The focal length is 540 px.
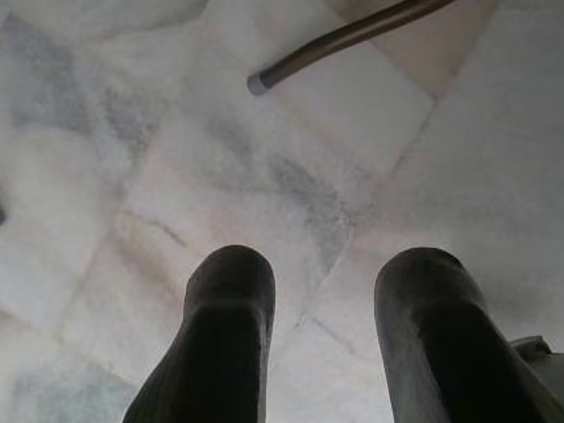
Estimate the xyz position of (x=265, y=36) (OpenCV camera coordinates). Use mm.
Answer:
(-20, -209, 660)

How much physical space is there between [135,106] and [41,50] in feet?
0.486

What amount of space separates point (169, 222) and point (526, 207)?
42.4cm

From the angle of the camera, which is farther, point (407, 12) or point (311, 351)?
point (311, 351)

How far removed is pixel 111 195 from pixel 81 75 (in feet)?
0.519

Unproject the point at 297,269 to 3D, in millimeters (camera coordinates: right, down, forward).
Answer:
(18, 71, 650)

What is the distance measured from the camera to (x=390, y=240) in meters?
0.632

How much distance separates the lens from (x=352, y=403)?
24.99 inches

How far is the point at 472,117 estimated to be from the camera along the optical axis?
2.032 feet

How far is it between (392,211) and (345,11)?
0.240m

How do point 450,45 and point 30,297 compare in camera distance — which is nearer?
point 450,45

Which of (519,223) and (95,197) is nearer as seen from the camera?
(519,223)

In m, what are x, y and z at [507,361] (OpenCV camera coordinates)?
(0.029, 0.020, 0.068)

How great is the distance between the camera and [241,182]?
0.661 meters

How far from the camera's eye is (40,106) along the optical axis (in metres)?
0.705

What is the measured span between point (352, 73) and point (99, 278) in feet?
1.323

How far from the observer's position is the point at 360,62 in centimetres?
64.0

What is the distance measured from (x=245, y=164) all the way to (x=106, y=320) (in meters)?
0.269

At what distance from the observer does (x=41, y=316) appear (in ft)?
2.282

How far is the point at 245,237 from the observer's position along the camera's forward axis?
659mm

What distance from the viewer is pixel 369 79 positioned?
0.638m
